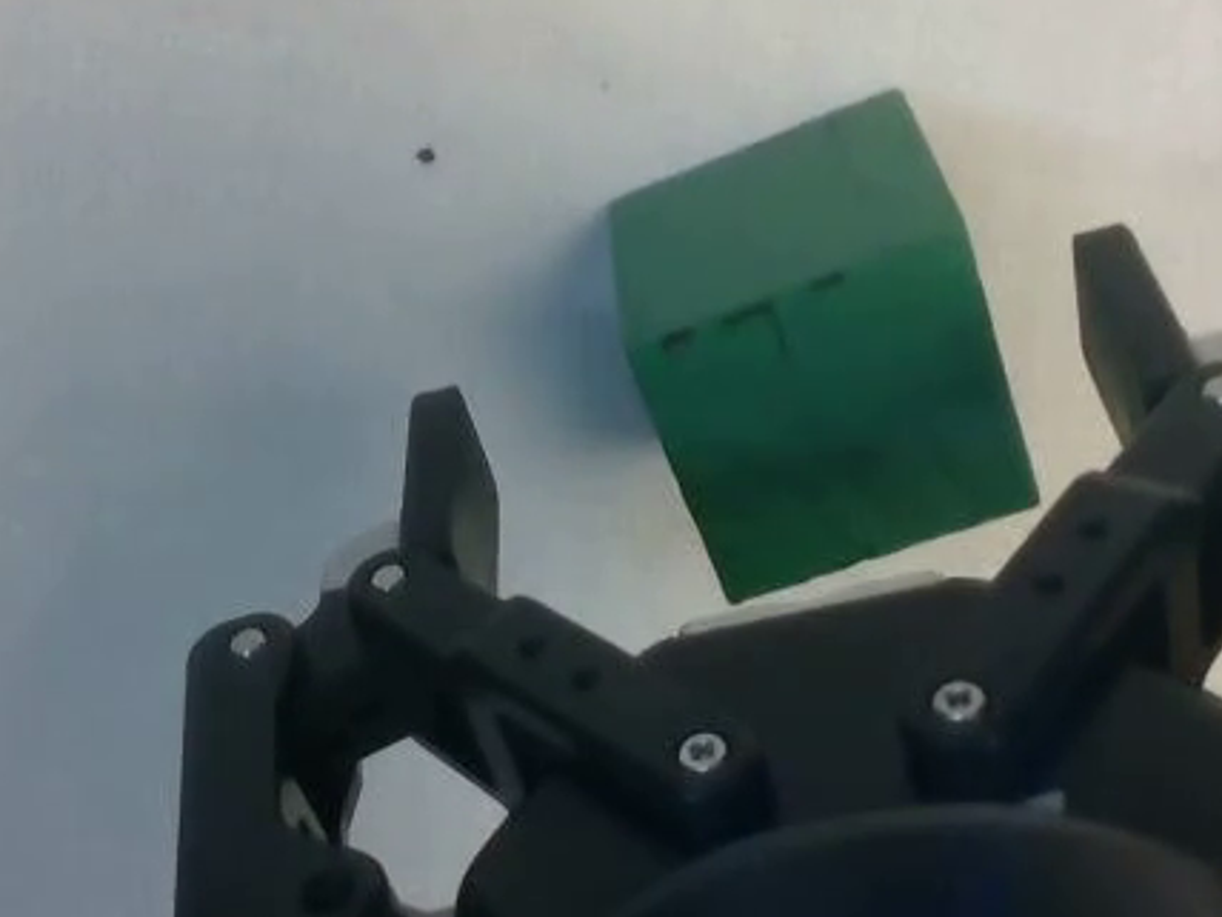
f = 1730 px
depth of the green block
I need it in centimeters.
Answer:
23.2
Determine the physical width of the green block. I need it in centimeters.
Answer:
4.6
